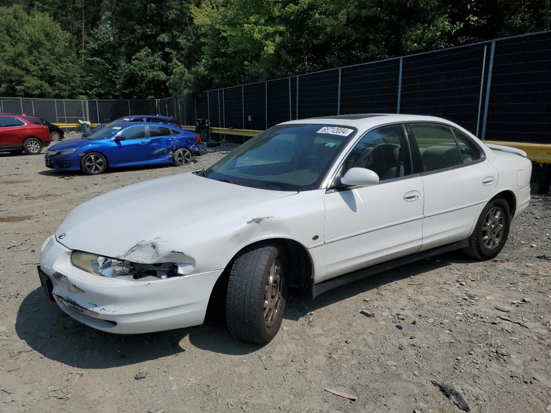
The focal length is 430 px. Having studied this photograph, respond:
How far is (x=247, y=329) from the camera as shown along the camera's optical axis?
3.02 meters

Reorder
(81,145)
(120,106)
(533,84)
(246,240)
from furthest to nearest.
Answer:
(120,106), (81,145), (533,84), (246,240)

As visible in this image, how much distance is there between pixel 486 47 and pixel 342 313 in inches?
310

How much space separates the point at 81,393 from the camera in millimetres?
2711

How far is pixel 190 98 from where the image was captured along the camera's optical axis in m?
27.4

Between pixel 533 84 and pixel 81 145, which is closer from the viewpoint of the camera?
pixel 533 84

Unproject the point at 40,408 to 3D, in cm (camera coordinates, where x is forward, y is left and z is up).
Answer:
(258, 140, -121)

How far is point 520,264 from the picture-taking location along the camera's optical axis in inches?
190

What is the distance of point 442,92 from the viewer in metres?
10.2

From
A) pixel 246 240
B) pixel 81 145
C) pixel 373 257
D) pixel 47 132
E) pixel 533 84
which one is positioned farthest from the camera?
pixel 47 132

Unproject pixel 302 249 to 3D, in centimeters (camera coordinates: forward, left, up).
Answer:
(336, -21, -34)

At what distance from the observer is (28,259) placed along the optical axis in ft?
16.7

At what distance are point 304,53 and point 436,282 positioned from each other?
19.3 meters

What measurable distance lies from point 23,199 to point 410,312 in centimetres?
796

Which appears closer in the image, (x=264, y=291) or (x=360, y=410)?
(x=360, y=410)

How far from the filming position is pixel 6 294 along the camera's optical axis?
4113 millimetres

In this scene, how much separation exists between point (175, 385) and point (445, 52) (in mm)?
9680

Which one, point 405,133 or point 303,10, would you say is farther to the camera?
point 303,10

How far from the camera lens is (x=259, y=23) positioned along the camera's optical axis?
21000 millimetres

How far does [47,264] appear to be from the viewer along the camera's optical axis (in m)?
3.15

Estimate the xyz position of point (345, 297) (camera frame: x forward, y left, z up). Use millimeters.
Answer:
(4086, -656, -859)

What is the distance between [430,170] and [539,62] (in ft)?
19.7

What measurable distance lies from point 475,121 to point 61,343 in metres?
9.24
